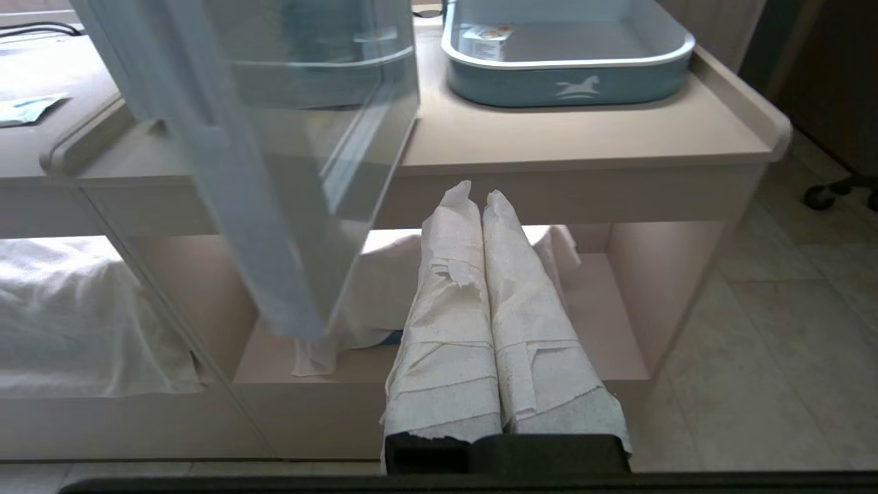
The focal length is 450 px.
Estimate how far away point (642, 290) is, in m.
0.87
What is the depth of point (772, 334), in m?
1.35
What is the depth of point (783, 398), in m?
1.22
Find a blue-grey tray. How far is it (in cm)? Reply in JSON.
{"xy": [570, 68], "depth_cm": 57.0}
